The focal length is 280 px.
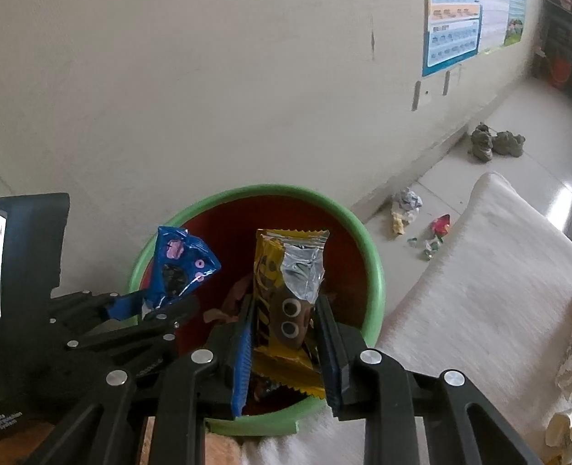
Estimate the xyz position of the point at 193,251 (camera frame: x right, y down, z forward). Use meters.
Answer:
(-0.072, 0.015, 0.209)

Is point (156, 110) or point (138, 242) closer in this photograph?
point (156, 110)

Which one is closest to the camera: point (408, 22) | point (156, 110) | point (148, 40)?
point (148, 40)

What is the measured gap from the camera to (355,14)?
0.347 metres

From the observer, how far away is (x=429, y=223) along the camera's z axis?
78.0cm

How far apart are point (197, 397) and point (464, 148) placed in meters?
1.203

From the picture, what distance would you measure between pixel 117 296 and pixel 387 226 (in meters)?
0.759

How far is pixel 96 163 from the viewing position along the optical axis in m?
0.280

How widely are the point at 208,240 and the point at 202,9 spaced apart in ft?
0.936

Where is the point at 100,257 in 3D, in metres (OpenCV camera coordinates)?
(-0.285, 0.038, 0.361)

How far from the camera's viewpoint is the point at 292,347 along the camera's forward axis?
10.2 cm

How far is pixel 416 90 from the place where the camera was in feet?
1.893

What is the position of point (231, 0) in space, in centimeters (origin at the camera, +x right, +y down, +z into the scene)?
(-6.4, -27.6, 24.4)

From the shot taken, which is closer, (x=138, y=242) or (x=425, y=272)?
(x=425, y=272)

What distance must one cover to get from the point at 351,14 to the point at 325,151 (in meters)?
0.270

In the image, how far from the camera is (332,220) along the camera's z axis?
26.9 cm

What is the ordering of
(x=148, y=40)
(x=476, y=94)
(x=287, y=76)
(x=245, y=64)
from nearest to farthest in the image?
(x=148, y=40) → (x=245, y=64) → (x=287, y=76) → (x=476, y=94)

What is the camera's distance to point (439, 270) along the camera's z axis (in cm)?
24.2

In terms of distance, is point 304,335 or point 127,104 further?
point 127,104

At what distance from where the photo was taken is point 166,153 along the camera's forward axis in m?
0.338

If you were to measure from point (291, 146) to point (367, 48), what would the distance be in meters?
0.237

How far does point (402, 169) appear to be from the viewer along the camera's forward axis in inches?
30.85

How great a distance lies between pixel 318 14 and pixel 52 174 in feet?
1.368
